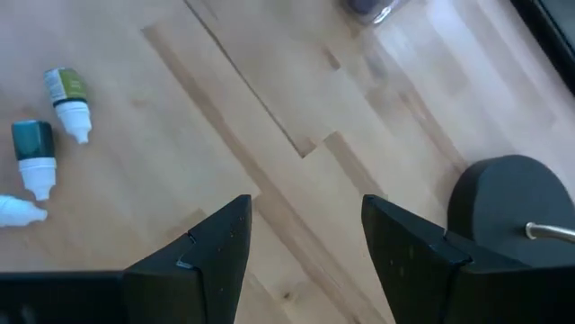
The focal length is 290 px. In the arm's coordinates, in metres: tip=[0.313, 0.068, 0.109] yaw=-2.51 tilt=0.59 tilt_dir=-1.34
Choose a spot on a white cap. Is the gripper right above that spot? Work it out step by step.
White cap: at (39, 166)
Spot straight below the gripper: (260, 213)
Offset right in the picture ≈ -0.139 m
Offset up in the picture ≈ 0.026 m
Picture right, in the arm's axes = (cos(yaw), sin(yaw)) = (cos(-2.51), sin(-2.51)) = (-0.807, -0.590)
Picture up, in the arm's axes = (-sin(yaw), cos(yaw)) = (0.590, -0.807)
Move = offset right · picture right + offset up · picture up = -0.139 · (-0.807, -0.590) + 0.026 · (0.590, -0.807) = (0.128, 0.061) m
Target = tip + move = (0.313, 0.068) + (0.128, 0.061) = (0.441, 0.129) m
Length of the move = √(0.128² + 0.061²) = 0.142 m
Lined up (within 0.02 m)? 0.142 ≥ 0.02, so no
